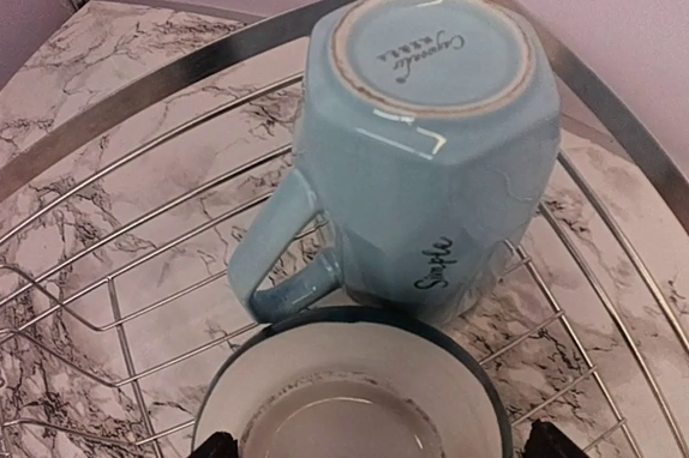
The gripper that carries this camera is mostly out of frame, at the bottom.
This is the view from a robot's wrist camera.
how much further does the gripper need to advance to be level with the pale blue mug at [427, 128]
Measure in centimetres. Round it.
2 cm
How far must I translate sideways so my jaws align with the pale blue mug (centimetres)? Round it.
Right by 1 cm
